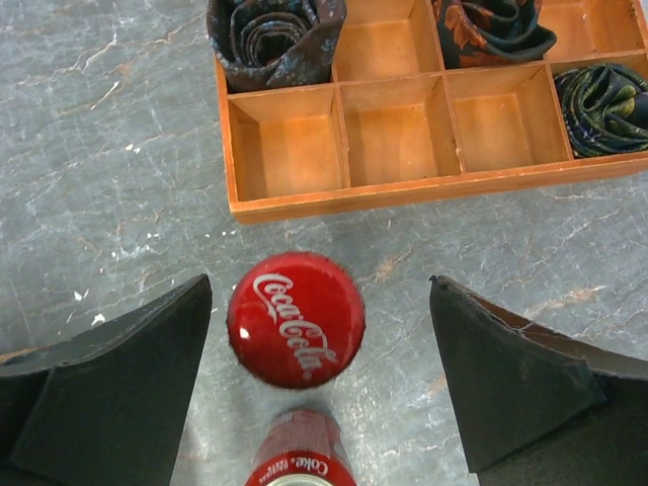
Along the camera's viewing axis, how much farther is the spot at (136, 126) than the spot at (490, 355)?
240 mm.
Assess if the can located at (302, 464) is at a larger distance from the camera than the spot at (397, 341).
No.
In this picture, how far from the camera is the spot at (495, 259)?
328 mm.
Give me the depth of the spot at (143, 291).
313 mm.
